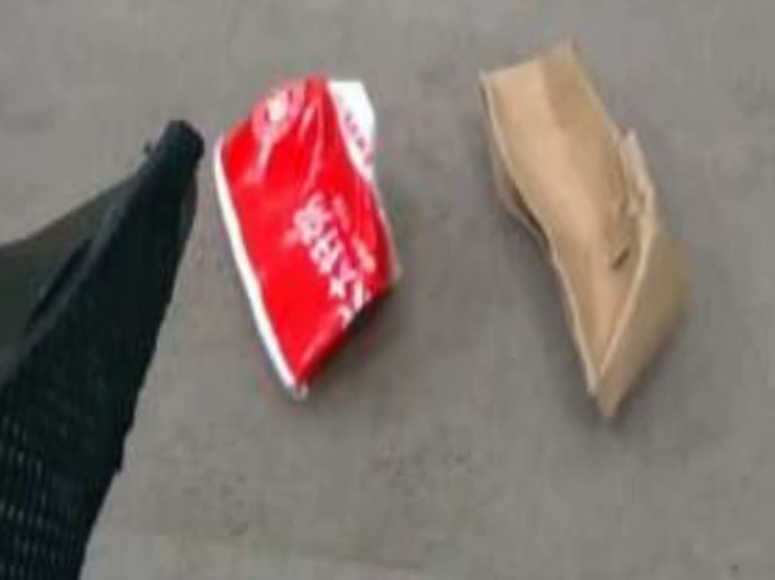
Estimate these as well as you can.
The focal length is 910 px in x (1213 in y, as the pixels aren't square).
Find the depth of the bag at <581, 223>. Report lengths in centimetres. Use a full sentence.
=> From where the picture was taken, the bag at <581, 223> is about 52.2 centimetres away.
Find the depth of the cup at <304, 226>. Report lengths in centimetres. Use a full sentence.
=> From where the picture was taken, the cup at <304, 226> is about 50.4 centimetres away.
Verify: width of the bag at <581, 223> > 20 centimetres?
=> no
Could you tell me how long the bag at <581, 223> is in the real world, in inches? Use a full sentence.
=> Judging from the image, the bag at <581, 223> is about 7.3 inches long.
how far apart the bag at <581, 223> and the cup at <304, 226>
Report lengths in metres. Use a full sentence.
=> A straight line from the bag at <581, 223> to the cup at <304, 226> would be 0.155 metres long.
